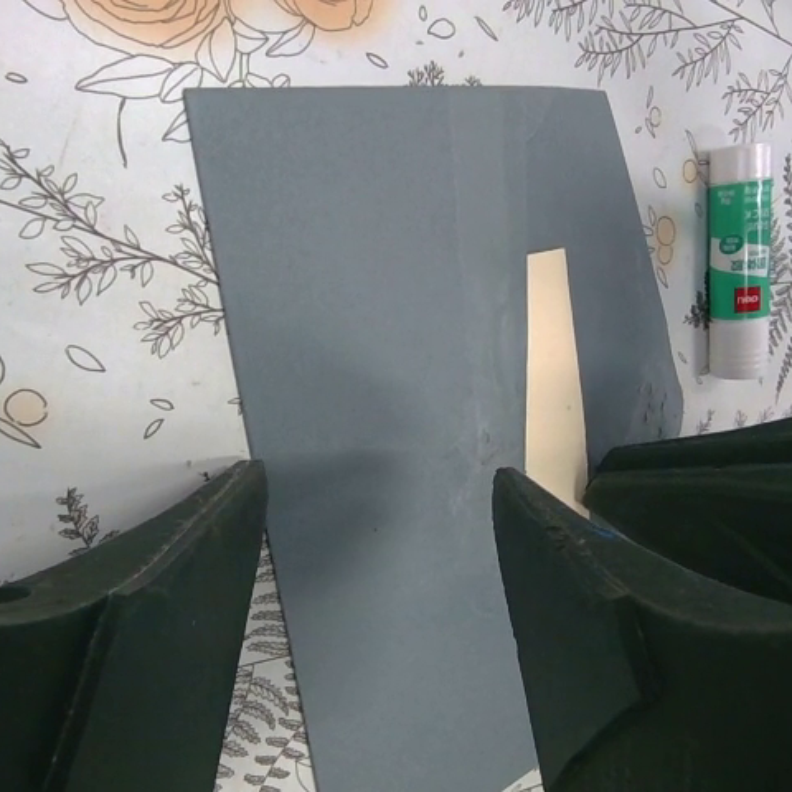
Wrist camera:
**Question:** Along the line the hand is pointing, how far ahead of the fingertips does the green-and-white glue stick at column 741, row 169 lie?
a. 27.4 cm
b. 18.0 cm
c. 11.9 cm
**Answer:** c

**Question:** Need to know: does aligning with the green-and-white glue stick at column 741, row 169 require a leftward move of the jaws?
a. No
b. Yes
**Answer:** a

